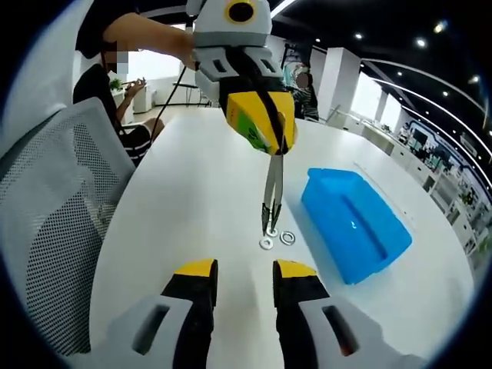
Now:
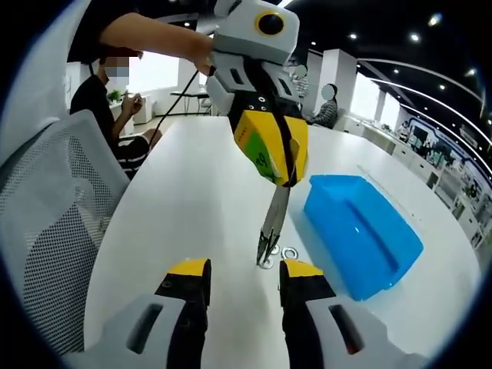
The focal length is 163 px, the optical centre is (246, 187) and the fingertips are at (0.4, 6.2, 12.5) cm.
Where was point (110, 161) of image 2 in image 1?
[117, 148]
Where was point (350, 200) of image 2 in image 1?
[346, 194]
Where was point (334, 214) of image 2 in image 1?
[330, 206]
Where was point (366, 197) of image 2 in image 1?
[361, 193]
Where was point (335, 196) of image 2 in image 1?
[331, 189]
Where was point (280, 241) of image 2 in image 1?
[278, 224]
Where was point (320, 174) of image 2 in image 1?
[317, 167]
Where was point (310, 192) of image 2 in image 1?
[307, 183]
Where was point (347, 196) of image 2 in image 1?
[343, 190]
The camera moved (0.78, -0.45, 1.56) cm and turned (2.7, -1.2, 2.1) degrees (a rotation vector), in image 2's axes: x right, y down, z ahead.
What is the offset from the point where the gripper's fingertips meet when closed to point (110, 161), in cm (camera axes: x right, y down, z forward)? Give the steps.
Same point in image 1: (117, 148)
Lens distortion: too large to triangulate
Depth by eye: about 19.5 cm
Right of the camera: about -22.5 cm
Down from the camera: about -4.3 cm
From the fingertips = (right, down, depth) - fingertips = (-22.5, -4.3, 19.5) - (0.4, 6.2, 12.5) = (-22.9, -10.5, 7.0) cm
Between the fingers? no
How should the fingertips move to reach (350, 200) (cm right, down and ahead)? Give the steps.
Same point in image 1: (346, 194)
Lens distortion: too large to triangulate
Depth by eye: about 24.2 cm
Right of the camera: about 18.2 cm
Down from the camera: about 2.2 cm
From the fingertips = (right, down, depth) - fingertips = (18.2, 2.2, 24.2) - (0.4, 6.2, 12.5) = (17.8, -4.0, 11.7) cm
Between the fingers? no
